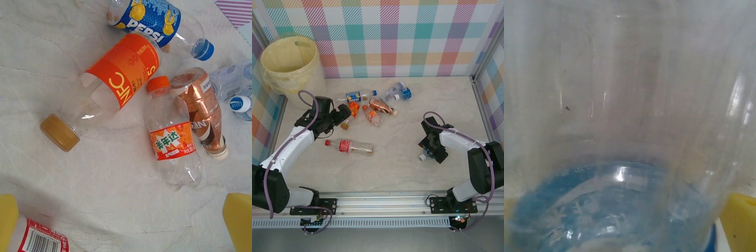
Camera distance of pixel [133, 33]? Report lengths in mm. Roughly is fine. Estimated at 242 millimeters.
pixel [161, 39] vs pixel [50, 215], which is further away My answer is pixel [161, 39].
Work out how far the marbled tabletop at [6, 78] is from the camera's viewpoint. Report lengths in mm. Roughly is fine. Somewhere near 207 millimeters.
Determine whether pixel [155, 100] is positioned at a distance of less than 200 millimeters from the camera. Reply YES or NO. NO.
Give an estimate of the distance between pixel [108, 61] and the marbled tabletop at [6, 78]. Report lengths in mm. Roughly is fine. That's roughly 107 millimeters.
Q: distance between pixel [155, 100] and pixel [42, 188]? Report lengths in mm. Roughly is fine. 182 millimeters or so.
